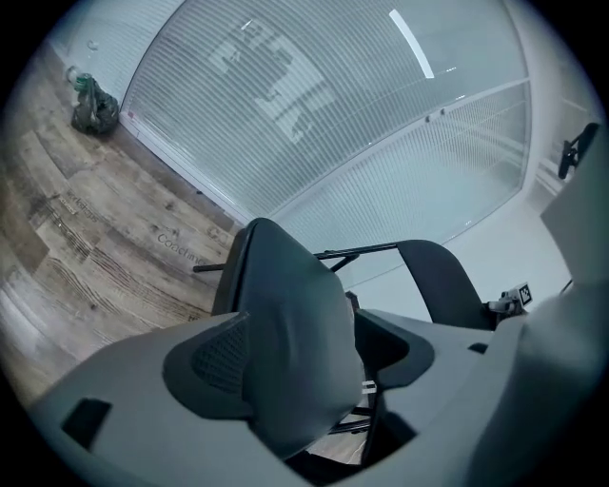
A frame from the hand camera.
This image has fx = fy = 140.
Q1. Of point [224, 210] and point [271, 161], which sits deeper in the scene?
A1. point [224, 210]

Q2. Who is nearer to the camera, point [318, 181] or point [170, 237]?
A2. point [170, 237]

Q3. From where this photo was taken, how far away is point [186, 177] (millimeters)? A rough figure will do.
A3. 559 mm

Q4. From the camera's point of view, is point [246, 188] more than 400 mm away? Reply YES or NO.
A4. YES

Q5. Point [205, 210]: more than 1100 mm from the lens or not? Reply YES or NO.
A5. NO

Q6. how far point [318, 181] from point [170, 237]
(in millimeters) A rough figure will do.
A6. 674 mm

